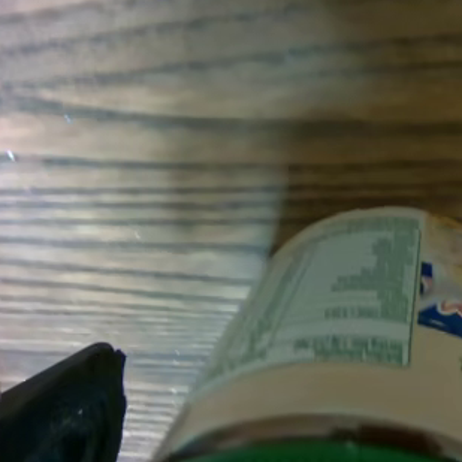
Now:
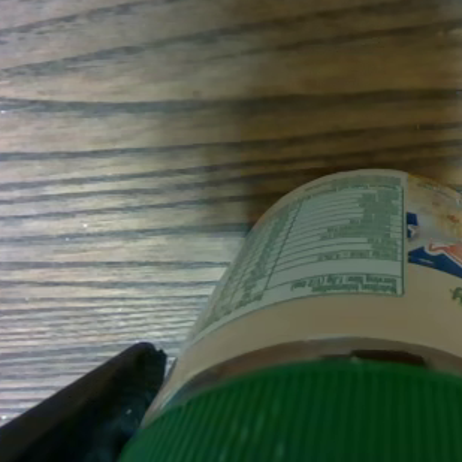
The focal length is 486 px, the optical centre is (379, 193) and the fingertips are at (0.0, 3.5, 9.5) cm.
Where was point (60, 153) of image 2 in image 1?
[118, 162]
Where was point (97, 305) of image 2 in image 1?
[142, 313]
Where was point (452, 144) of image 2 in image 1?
out of view
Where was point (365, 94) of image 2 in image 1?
[432, 125]
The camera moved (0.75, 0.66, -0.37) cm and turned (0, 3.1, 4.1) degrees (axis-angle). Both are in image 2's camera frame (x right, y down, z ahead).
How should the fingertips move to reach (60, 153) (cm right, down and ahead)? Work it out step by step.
Same point in image 1: (118, 162)
Lens distortion: small
Without the rotation = (118, 162) rotated by (0, -3.1, -4.1) degrees = (81, 181)
Disparity in y = 181 − 153 = 28 px
Pixels from centre = 181 − 193 = -12 px
Depth = (focal length × move down − pixels from centre × move ahead) ÷ disparity = (486 × 0.66 − (-12) × (-0.37)) ÷ 28 = (320.76 − 4.44) ÷ 28 = 316.32 ÷ 28 = 11.3 cm
Right of the camera = (x − centre x) × depth ÷ focal length = (60 − 379) × 11.3 ÷ 486 = -7.4 cm
Down from the camera = (y − centre y) × depth ÷ focal length = (153 − 193) × 11.3 ÷ 486 = -0.9 cm
Offset = (right, down, depth) − fingertips = (-7.4, -0.9, 11.3) − (0.0, 3.5, 9.5) = (-7.4, -4.4, 1.8) cm
Is that point where the fingertips would close? no
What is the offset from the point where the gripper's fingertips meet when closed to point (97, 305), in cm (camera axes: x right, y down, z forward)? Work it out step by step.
Same point in image 1: (142, 313)
Lens distortion: small
Without the rotation = (142, 313) rotated by (0, -3.1, -4.1) degrees = (118, 334)
Disparity in y = 334 − 305 = 29 px
Pixels from centre = 334 − 193 = 141 px
Depth = (focal length × move down − pixels from centre × move ahead) ÷ disparity = (486 × 0.66 − 141 × (-0.37)) ÷ 29 = (320.76 − (-52.17)) ÷ 29 = 372.93 ÷ 29 = 12.9 cm
Right of the camera = (x − centre x) × depth ÷ focal length = (97 − 379) × 12.9 ÷ 486 = -7.5 cm
Down from the camera = (y − centre y) × depth ÷ focal length = (305 − 193) × 12.9 ÷ 486 = 3.0 cm
Offset = (right, down, depth) − fingertips = (-7.5, 3.0, 12.9) − (0.0, 3.5, 9.5) = (-7.5, -0.5, 3.4) cm
Is that point where the fingertips would close? no
